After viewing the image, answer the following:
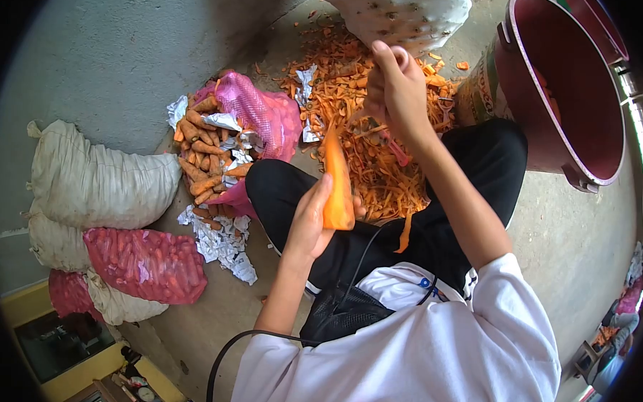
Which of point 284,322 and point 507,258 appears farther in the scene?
point 284,322

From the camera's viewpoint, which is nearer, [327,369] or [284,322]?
[327,369]

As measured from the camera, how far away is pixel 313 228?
0.944 ft

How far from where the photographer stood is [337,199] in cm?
29.5

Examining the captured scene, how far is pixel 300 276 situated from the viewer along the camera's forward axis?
1.035 ft

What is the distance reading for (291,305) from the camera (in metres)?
0.33

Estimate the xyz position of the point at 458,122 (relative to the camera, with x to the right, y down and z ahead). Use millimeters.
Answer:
(480, -275, 630)

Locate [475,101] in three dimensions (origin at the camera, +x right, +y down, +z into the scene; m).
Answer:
(0.414, -0.266, 0.443)

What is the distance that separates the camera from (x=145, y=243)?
30.58 inches

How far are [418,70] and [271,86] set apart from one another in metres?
0.78

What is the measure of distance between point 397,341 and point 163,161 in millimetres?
1167

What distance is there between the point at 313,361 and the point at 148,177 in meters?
0.99

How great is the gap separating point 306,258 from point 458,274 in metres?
0.27

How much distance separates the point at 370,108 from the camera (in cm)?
24.8

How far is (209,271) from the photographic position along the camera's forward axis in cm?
104.8

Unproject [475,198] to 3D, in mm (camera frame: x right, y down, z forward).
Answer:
(190, -4, 226)

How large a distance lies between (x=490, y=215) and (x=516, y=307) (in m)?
0.12

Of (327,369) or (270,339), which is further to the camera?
(270,339)

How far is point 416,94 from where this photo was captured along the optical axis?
0.672 feet

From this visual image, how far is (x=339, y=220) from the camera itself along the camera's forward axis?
0.29 metres

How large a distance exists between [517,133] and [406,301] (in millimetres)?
348
